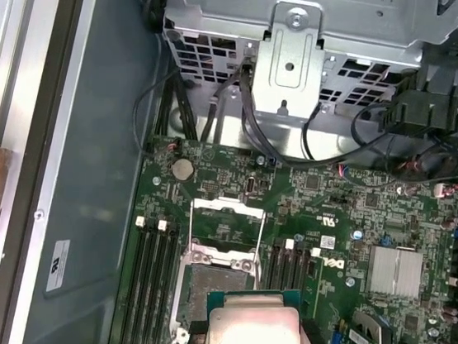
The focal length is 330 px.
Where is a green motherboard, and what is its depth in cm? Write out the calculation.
Location: (365, 251)
Edges: (125, 251), (450, 264)
Size in pixels = sqrt((450 - 125)**2 + (264 - 251)**2) = 325 px
Actual size ~ 30.4 cm
Distance from the camera = focal length * actual size / size in pixels = 330 * 30.4 / 325 = 30.9 cm
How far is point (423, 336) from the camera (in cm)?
29.8
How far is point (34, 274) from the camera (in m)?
0.16
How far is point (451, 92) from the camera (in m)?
0.24
